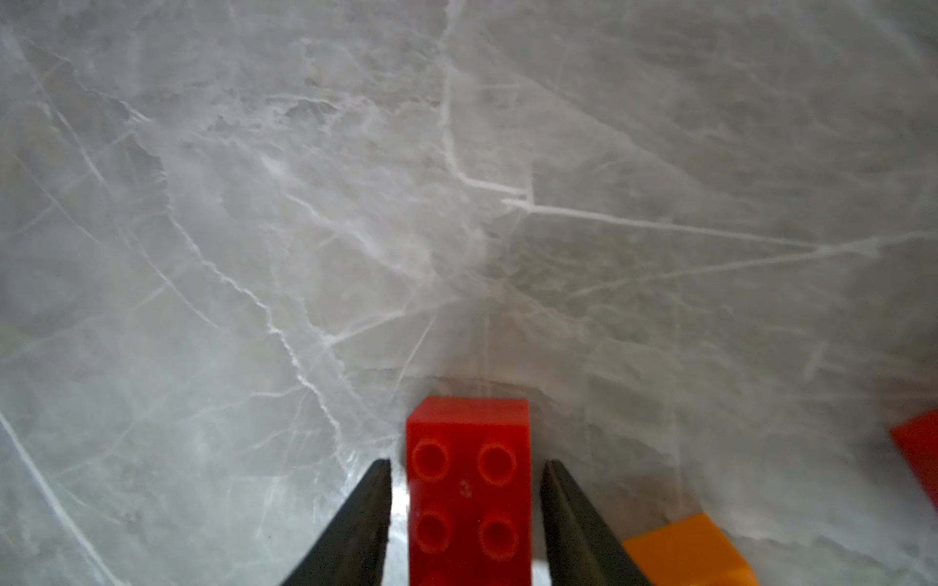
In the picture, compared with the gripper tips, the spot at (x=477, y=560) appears lower.
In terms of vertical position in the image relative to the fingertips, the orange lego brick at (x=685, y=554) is further down.
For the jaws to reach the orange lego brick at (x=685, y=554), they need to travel 2.2 inches to the right, 0.2 inches down and 0.6 inches back.
